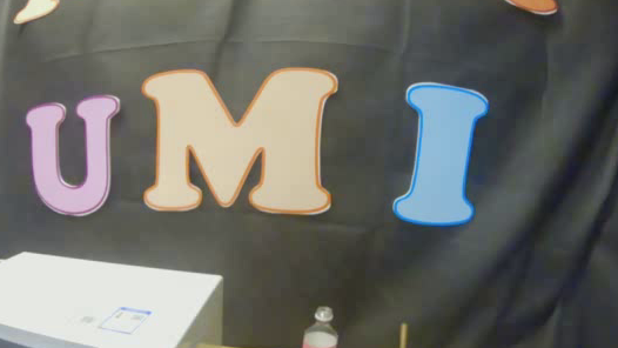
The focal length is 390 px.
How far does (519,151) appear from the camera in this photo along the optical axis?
0.66m

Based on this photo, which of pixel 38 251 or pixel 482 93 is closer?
pixel 482 93

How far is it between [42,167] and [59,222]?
15.7 cm

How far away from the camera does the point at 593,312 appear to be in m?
0.57

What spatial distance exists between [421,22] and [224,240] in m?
0.62

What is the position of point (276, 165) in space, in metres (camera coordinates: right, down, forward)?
(-0.058, -0.019, 0.690)

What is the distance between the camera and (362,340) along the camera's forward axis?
70.9 cm

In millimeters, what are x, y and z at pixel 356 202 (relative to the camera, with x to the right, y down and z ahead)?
(88, 59, 692)

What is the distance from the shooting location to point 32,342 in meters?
0.31

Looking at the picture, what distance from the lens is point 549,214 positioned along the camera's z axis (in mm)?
660

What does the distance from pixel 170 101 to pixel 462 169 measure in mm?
570

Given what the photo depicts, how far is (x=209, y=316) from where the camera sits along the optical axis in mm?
493

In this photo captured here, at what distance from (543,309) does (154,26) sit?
1.08 metres

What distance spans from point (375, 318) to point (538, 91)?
0.64 metres

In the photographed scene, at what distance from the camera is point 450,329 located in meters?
0.69

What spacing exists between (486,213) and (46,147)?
963mm

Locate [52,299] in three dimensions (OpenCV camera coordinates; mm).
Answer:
(-363, 174, 409)

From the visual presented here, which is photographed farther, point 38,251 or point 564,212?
point 38,251

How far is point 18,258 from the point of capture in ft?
1.81

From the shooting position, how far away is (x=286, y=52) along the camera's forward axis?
68.0 centimetres
